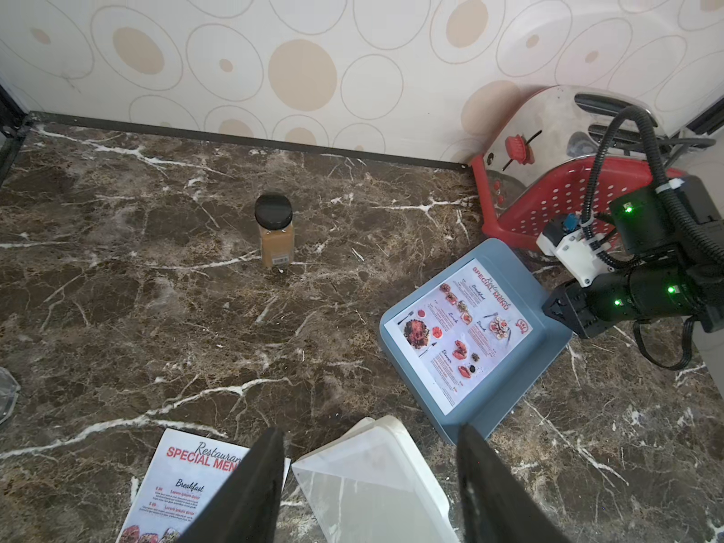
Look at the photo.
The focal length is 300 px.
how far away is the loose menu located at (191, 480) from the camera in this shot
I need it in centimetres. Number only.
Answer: 32.3
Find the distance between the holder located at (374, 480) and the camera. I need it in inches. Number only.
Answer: 8.3
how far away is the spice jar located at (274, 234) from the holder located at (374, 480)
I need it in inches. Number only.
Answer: 10.2
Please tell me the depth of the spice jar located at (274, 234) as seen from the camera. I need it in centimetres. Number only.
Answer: 36.5
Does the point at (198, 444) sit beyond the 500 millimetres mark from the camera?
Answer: No.
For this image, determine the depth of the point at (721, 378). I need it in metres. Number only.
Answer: 0.547
